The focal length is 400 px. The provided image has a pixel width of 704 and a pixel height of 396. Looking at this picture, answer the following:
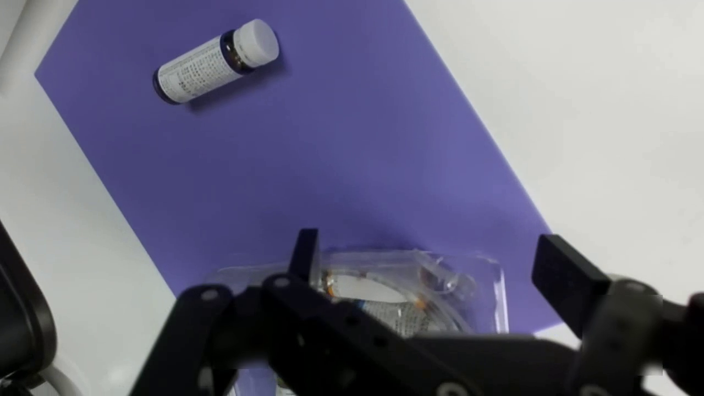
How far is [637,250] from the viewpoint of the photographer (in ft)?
0.608

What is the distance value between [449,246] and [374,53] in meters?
0.110

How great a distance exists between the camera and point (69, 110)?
31.4cm

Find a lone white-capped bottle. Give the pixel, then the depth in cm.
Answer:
[201, 71], 22.5 cm

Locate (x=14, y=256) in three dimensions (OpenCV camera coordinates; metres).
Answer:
(-0.334, 0.055, 0.396)

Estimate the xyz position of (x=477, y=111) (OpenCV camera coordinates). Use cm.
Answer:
(6.0, -4.4, 19.8)

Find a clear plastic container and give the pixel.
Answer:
[500,302]

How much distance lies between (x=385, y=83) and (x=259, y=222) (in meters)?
0.124

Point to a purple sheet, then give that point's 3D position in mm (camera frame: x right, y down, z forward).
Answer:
(330, 137), at (-13, -36, 232)

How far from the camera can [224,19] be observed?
0.239 m

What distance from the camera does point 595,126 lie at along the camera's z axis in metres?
0.180

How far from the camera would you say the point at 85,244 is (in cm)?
35.1

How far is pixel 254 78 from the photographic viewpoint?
0.242m

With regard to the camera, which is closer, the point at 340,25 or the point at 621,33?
the point at 621,33

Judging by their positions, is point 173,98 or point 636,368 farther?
point 173,98

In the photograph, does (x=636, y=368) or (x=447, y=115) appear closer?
(x=636, y=368)

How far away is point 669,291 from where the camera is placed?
0.184m

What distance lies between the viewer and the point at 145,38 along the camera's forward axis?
266 mm

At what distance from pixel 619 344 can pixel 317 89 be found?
186mm

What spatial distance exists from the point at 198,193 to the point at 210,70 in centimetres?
9.5
